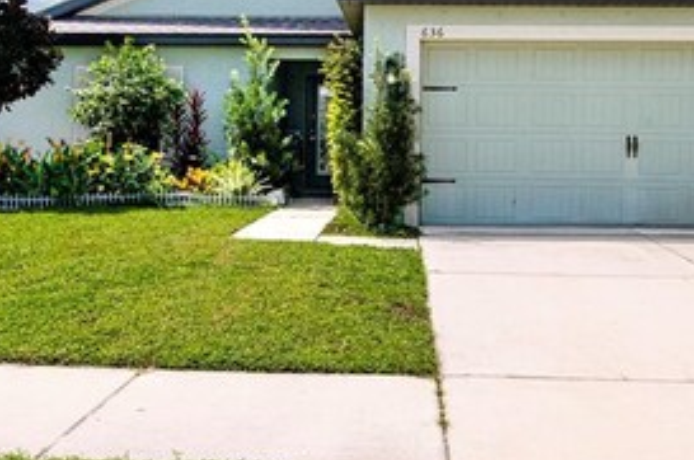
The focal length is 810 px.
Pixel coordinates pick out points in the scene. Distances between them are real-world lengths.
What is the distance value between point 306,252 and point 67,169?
5330 mm

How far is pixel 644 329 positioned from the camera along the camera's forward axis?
5.68m

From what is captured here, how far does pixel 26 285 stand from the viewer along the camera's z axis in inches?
252

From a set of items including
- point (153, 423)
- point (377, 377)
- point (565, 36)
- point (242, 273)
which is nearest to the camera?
point (153, 423)

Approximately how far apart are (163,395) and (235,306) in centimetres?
168

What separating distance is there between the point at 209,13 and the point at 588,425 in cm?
1277

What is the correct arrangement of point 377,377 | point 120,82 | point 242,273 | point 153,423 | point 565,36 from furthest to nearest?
1. point 120,82
2. point 565,36
3. point 242,273
4. point 377,377
5. point 153,423

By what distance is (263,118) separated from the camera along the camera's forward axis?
1273 cm

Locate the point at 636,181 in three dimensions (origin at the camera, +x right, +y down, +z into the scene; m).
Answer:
(3.60, -0.63, 10.18)

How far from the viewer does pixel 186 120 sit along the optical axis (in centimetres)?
1355

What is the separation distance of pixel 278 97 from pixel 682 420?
1044 centimetres

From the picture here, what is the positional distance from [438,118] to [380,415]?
6.56 metres

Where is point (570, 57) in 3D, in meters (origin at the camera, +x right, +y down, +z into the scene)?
(2.79, -2.18, 10.04)

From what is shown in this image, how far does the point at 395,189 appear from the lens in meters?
9.58

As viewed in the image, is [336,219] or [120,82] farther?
[120,82]

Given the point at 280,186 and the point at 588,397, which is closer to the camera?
the point at 588,397

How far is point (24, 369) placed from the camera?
4.59 metres

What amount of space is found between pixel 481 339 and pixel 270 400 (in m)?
1.73

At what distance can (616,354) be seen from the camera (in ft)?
16.7

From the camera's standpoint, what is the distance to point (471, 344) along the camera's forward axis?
5265mm

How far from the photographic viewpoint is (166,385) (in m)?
4.37

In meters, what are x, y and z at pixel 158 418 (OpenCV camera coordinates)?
(-0.89, 0.87, 3.91)

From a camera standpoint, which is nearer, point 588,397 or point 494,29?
point 588,397
